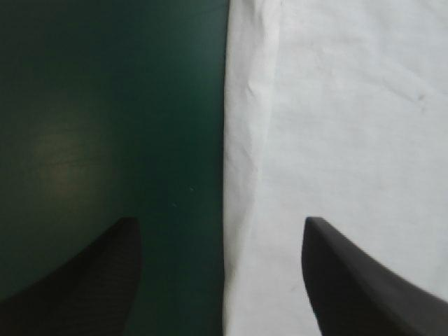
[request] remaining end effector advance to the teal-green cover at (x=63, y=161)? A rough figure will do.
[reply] Around 81 mm.
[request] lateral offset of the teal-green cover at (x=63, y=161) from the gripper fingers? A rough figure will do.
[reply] 89 mm to the left.
